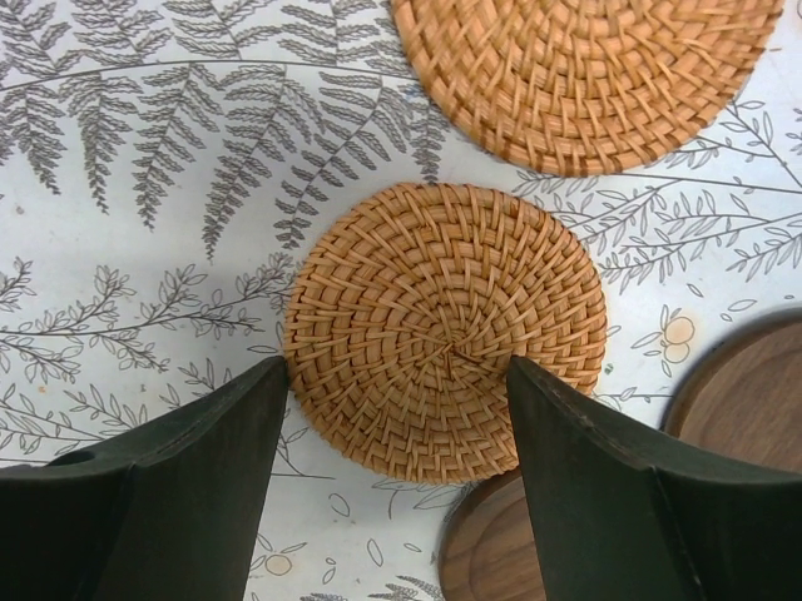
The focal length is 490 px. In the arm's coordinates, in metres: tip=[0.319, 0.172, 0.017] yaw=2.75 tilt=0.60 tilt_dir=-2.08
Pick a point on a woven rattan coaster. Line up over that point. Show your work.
Woven rattan coaster: at (567, 87)
Spot straight below the gripper: (396, 369)
Error right in the image: about 0.046 m
Error up in the image: about 0.081 m
Image right, in the arm's axes = (cos(yaw), sin(yaw)) = (cos(2.75), sin(2.75)) = (-0.924, 0.382)
Image up, in the arm's axes = (-sin(yaw), cos(yaw)) = (-0.382, -0.924)
Move = error right * image right + error up * image up = 0.046 * (-0.924, 0.382) + 0.081 * (-0.382, -0.924) = (-0.073, -0.057) m
Target = tip + move = (0.319, 0.172) + (-0.073, -0.057) = (0.246, 0.115) m
Length of the move = sqrt((-0.073)^2 + (-0.057)^2) = 0.093 m
Lined up already (within 0.02 m)? 0.093 >= 0.02, so no
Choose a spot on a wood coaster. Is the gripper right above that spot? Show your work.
Wood coaster: at (736, 410)
Spot straight below the gripper: (396, 369)
Error right in the image: about 0.115 m
Error up in the image: about -0.020 m
Image right, in the arm's axes = (cos(yaw), sin(yaw)) = (cos(2.75), sin(2.75)) = (-0.924, 0.382)
Image up, in the arm's axes = (-sin(yaw), cos(yaw)) = (-0.382, -0.924)
Move = error right * image right + error up * image up = 0.115 * (-0.924, 0.382) + (-0.020) * (-0.382, -0.924) = (-0.099, 0.062) m
Target = tip + move = (0.319, 0.172) + (-0.099, 0.062) = (0.220, 0.234) m
Length of the move = sqrt((-0.099)^2 + 0.062^2) = 0.117 m
Lined up (within 0.02 m)? 0.117 >= 0.02, so no
